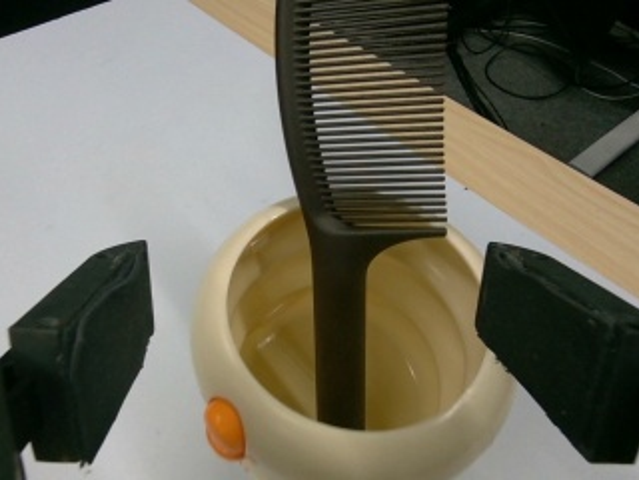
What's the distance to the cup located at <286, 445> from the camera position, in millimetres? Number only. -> 112
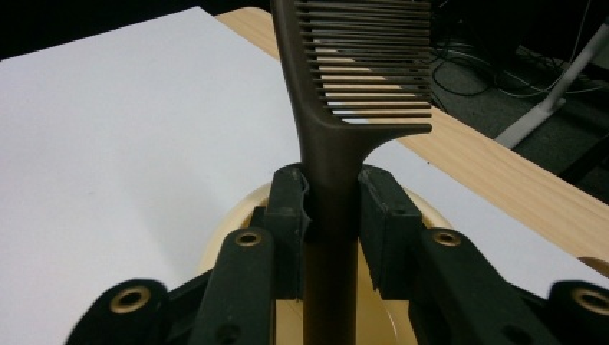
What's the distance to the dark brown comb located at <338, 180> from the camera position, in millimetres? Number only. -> 94
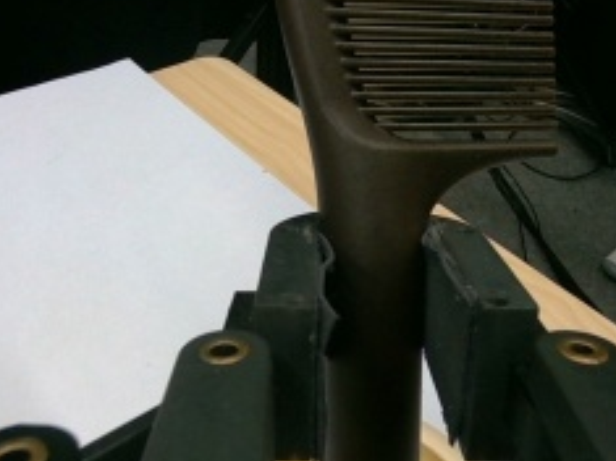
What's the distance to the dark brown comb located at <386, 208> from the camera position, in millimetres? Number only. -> 93
